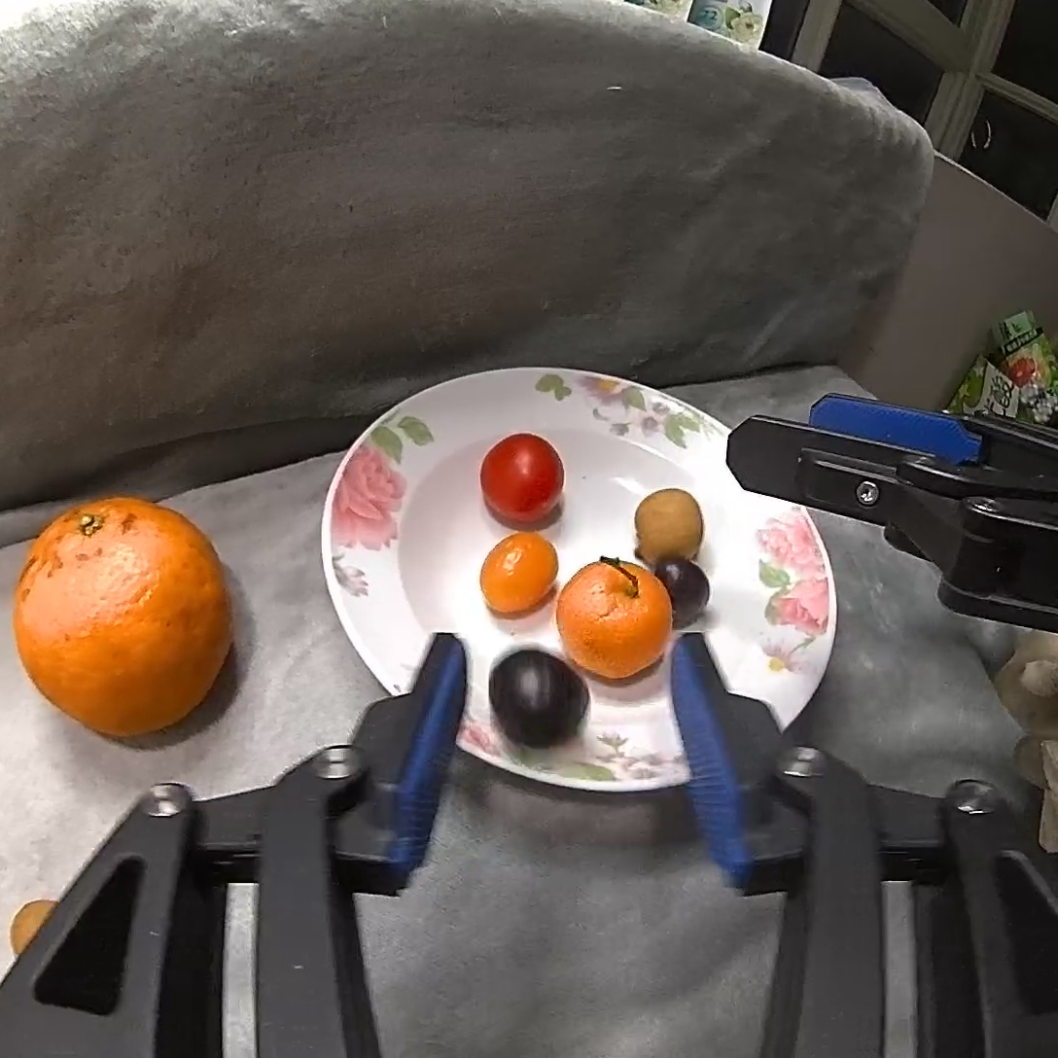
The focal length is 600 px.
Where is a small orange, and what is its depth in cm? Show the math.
Position in the image: (616, 610)
Edges: (595, 673), (632, 563)
Apparent span = √((632 - 595)² + (673 - 563)²) = 116 px
Physical span ≈ 3.5 cm
Distance = focal length · physical span / apparent span = 600 · 3.5 / 116 = 18.1 cm
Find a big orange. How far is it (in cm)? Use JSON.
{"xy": [119, 601], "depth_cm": 11.8}
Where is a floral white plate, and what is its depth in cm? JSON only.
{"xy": [410, 530], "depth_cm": 20.2}
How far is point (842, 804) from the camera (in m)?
0.07
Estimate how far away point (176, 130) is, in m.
0.12
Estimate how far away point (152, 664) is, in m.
0.12
